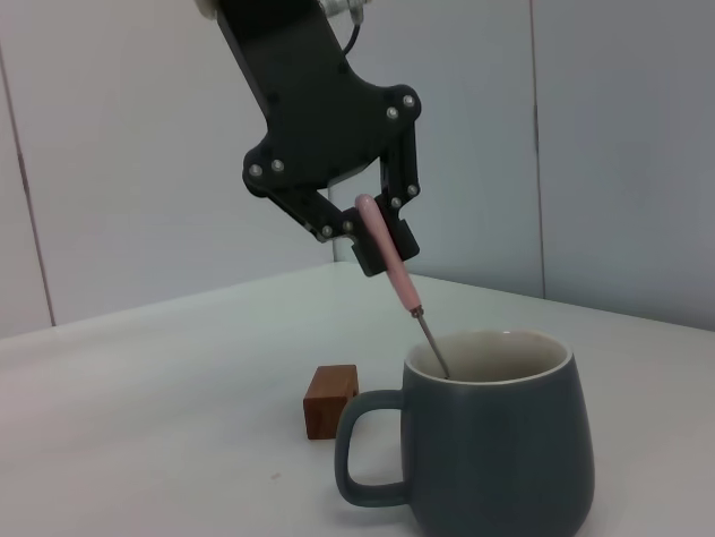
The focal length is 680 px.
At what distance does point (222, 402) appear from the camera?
0.54 metres

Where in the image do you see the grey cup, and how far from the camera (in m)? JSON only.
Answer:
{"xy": [499, 455], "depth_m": 0.300}

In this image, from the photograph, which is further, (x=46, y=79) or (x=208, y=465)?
(x=46, y=79)

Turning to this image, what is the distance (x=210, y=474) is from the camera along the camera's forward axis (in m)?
0.43

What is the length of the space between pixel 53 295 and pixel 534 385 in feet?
2.25

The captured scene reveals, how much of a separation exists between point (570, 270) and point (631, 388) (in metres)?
0.25

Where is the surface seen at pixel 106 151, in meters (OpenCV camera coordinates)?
(-0.301, -0.141, 0.835)

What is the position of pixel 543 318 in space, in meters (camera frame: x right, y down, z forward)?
(0.183, 0.050, 0.674)

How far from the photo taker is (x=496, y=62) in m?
0.74

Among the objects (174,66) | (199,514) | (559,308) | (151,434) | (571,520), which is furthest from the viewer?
(174,66)

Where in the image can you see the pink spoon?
(398, 279)

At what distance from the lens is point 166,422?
1.693 ft

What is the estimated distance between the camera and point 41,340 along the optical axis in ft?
2.55

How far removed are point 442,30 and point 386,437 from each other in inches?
20.49

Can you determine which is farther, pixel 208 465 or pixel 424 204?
pixel 424 204

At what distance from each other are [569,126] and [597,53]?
73mm

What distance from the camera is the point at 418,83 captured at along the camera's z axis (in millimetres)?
841

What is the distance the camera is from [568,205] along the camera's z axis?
71.0cm

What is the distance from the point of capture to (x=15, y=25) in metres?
0.76
